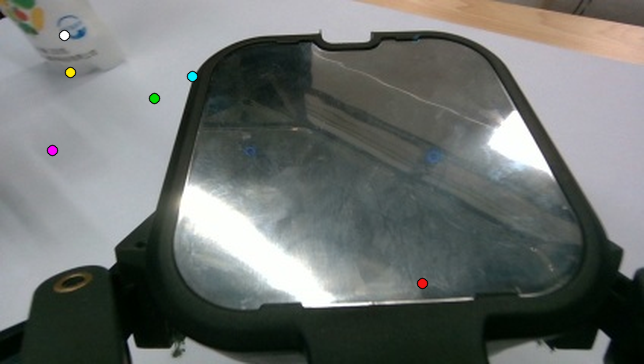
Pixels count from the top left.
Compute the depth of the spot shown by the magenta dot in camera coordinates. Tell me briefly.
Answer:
Around 24.3 cm.
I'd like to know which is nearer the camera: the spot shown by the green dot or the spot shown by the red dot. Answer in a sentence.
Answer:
That would be the spot shown by the red dot.
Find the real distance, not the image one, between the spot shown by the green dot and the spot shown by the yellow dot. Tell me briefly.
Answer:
About 9.9 cm, straight-line.
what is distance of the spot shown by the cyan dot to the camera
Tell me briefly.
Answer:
Looks like 27.7 cm.
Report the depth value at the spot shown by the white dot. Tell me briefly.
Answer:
26.3 cm, roughly.
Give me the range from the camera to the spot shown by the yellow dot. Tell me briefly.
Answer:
About 29.3 cm from the camera.
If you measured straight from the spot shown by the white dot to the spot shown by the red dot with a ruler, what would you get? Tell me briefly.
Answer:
About 33.1 cm apart.
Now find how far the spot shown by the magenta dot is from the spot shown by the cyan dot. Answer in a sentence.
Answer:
They're about 11.7 cm apart.
